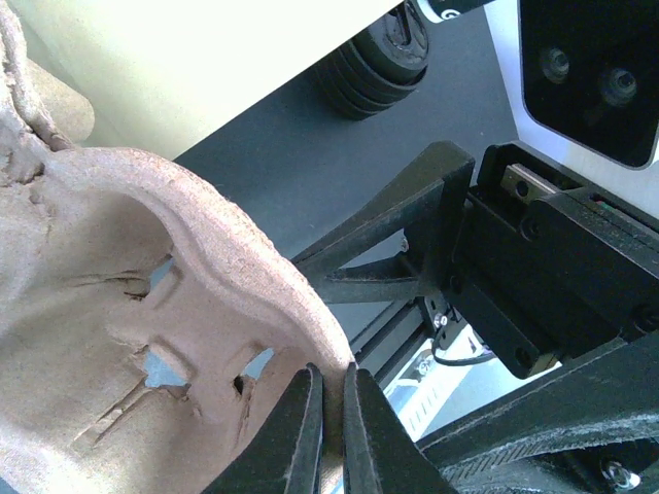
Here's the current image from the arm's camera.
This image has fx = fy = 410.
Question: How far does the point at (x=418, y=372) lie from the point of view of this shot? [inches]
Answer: 15.4 in

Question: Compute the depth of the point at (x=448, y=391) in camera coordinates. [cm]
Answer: 42.8 cm

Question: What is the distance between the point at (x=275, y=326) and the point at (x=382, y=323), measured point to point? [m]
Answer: 0.275 m

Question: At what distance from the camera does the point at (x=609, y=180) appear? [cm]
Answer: 12.8 cm

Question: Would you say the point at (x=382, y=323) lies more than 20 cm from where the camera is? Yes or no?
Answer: yes

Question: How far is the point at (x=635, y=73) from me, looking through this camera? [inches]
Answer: 3.4 in

